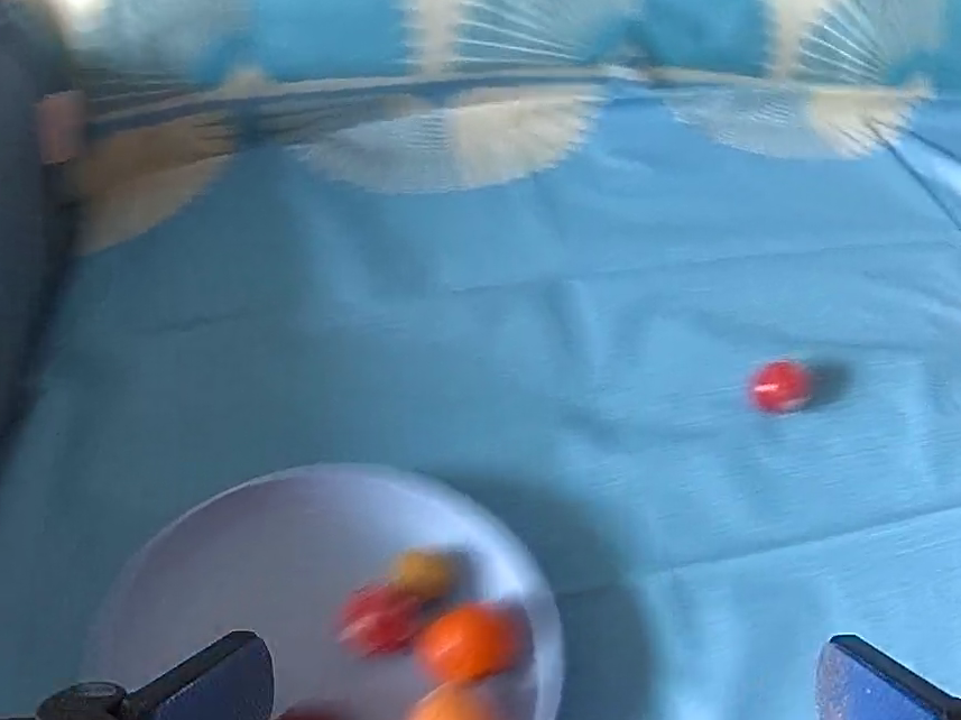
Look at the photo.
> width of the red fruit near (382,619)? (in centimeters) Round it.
3 centimeters
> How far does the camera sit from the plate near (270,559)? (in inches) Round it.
14 inches
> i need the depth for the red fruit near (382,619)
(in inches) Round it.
13 inches
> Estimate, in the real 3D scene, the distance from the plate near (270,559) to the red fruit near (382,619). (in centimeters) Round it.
7 centimeters
